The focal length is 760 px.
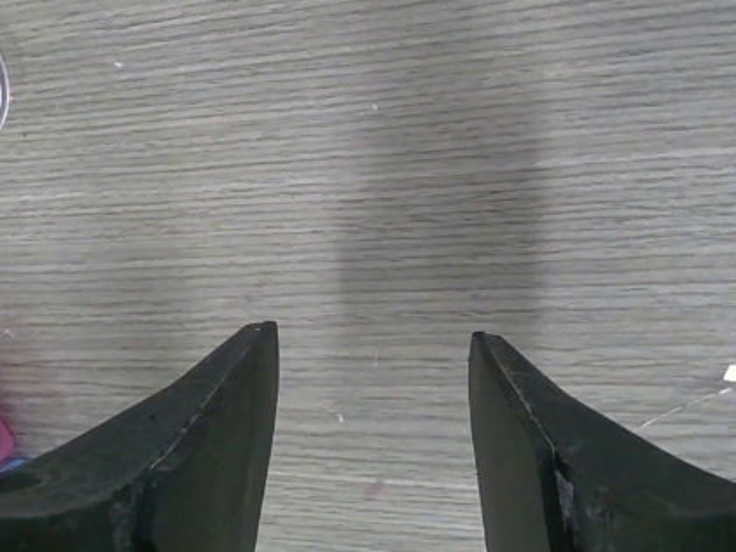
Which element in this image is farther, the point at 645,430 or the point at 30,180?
the point at 30,180

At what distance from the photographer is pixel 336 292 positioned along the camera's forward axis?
0.20 metres

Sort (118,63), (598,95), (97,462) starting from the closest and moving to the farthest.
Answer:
1. (97,462)
2. (598,95)
3. (118,63)

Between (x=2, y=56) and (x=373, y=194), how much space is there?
0.11 meters

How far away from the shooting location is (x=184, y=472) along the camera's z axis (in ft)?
0.27

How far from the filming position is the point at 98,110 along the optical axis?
0.20 m

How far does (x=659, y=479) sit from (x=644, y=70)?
0.12 meters

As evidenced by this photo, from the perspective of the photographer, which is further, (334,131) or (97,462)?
(334,131)

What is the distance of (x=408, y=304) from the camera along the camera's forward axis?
196 millimetres

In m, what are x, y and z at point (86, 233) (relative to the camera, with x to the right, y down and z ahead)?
(-0.079, -0.012, 0.214)

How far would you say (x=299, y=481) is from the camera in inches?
8.57

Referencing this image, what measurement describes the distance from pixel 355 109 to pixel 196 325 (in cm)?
7.6

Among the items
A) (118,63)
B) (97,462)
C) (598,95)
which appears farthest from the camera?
(118,63)

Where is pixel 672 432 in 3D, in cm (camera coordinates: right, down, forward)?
(7.6, 3.9, 18.7)

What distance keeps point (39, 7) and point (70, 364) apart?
0.10m

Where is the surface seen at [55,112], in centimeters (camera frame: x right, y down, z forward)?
(-8.5, -4.5, 20.7)

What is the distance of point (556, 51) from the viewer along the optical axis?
0.560 feet

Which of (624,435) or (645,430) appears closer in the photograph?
(624,435)

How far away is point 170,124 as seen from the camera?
19.9 centimetres

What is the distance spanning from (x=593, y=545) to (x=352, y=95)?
142mm

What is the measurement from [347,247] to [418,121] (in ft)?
0.12

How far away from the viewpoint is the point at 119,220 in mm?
211

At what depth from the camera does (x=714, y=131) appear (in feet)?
0.55
